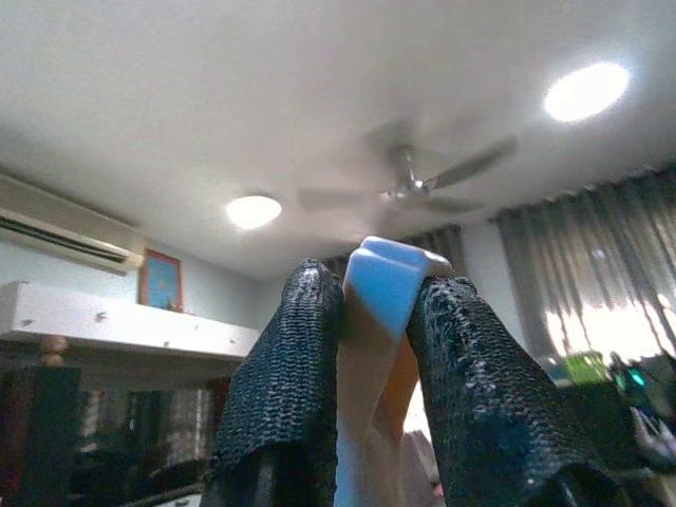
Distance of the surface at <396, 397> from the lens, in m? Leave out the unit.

0.104

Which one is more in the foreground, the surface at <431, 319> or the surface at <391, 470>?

surface at <431, 319>

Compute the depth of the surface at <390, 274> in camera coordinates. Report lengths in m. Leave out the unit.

0.094

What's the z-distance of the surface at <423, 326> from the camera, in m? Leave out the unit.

0.077

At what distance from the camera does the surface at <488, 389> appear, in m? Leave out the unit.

0.058

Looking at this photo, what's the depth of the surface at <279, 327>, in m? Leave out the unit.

0.069

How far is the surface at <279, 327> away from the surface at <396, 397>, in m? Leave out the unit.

0.049

